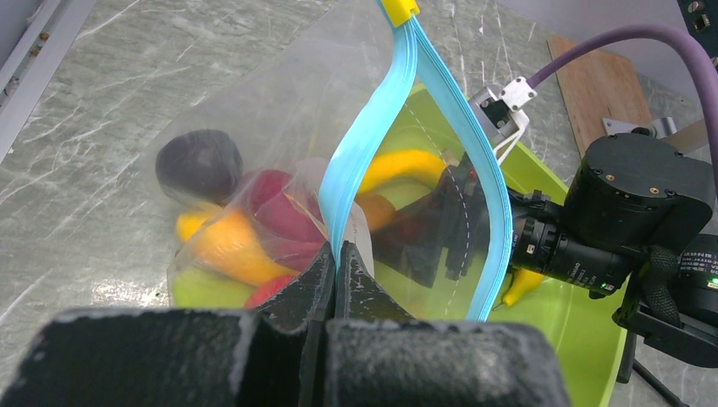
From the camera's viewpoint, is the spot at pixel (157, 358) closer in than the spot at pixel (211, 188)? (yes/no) yes
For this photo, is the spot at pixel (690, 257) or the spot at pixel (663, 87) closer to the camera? spot at pixel (690, 257)
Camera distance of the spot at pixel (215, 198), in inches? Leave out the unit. 11.2
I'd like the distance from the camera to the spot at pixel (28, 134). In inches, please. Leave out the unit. 12.7
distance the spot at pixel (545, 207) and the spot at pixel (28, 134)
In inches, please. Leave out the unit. 17.5
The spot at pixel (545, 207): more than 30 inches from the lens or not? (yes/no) no
